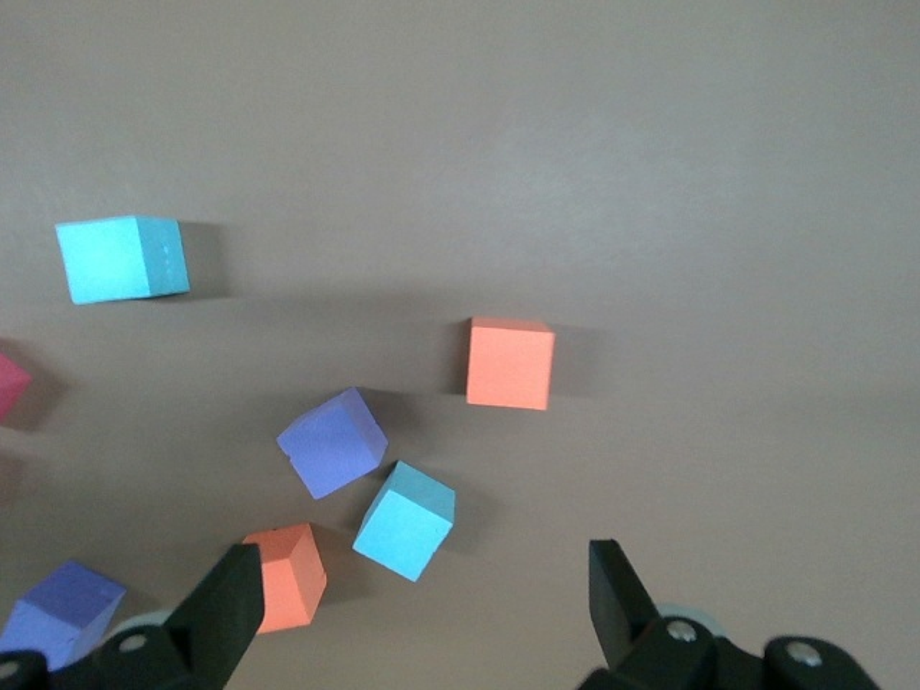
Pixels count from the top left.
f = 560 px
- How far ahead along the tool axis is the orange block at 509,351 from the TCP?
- 0.25 meters
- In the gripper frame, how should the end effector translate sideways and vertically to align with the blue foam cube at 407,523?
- left: 0.03 meters, down: 0.11 meters
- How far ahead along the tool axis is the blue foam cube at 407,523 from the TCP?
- 0.27 meters
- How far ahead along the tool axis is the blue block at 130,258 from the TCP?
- 0.26 meters
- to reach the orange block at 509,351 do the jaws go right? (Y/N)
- Y
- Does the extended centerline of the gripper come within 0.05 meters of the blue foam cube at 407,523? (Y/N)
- N
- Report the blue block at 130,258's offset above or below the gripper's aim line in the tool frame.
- up: 0.10 meters
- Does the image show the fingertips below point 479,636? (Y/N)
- N
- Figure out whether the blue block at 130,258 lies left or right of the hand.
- left
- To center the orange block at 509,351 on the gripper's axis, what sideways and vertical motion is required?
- right: 0.05 meters, up: 0.03 meters
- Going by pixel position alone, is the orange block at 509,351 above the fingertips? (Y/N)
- Y
